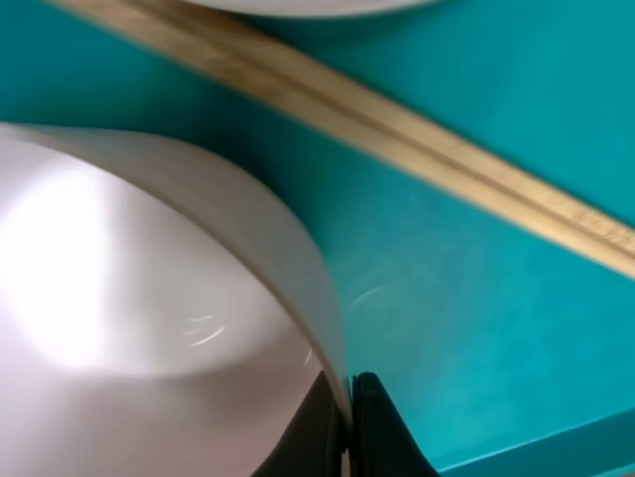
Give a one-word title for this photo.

Tableware

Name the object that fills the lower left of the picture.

a white bowl or cup

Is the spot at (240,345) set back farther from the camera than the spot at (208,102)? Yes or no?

Yes

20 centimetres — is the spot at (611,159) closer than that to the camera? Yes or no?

Yes

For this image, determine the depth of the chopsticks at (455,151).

11.9 centimetres

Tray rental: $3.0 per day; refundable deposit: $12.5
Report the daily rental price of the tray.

$3.0 per day

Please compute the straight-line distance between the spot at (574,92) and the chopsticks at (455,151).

3.6 centimetres

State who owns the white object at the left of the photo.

can't tell from the photo

